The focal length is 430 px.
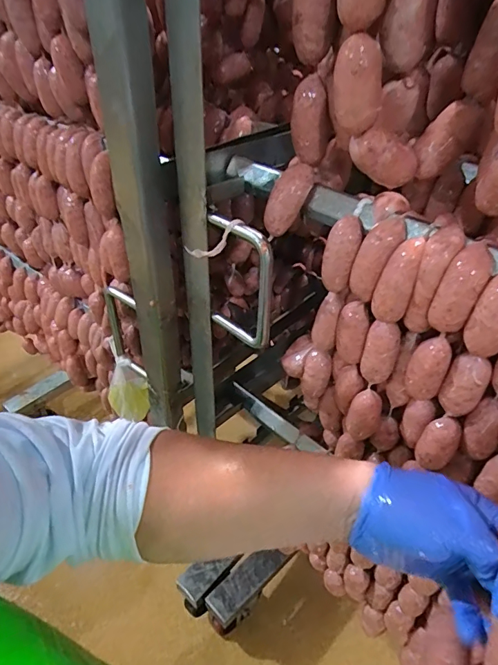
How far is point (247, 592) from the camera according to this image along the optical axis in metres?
1.08

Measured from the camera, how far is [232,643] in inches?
45.78

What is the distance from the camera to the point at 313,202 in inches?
16.00

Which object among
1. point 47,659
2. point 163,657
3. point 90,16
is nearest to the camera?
point 47,659

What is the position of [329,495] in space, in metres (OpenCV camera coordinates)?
(0.058, 0.118, 0.314)

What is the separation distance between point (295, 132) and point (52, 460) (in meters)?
0.32

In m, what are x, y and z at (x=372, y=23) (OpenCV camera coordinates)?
(0.078, -0.196, 0.280)

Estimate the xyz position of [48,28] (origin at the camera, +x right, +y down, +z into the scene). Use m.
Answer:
(-0.221, -0.335, 0.483)

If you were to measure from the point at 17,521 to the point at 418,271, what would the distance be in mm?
322

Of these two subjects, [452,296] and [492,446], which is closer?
[452,296]

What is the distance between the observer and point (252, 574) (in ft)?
3.60

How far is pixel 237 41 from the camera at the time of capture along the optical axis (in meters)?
0.58

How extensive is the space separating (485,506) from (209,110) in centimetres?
57.7

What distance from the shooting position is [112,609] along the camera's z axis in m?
1.14

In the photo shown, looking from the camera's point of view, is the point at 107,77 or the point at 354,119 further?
the point at 107,77

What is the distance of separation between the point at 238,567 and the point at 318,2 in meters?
1.15

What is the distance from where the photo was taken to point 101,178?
514 millimetres

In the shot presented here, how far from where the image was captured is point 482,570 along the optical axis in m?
0.28

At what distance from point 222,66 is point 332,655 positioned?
4.496 ft

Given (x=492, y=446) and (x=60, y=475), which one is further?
(x=492, y=446)

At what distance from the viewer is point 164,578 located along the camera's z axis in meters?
1.25

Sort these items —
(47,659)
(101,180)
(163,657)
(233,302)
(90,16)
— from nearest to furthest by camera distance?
(47,659) < (90,16) < (101,180) < (233,302) < (163,657)

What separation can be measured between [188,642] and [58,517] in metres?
1.13
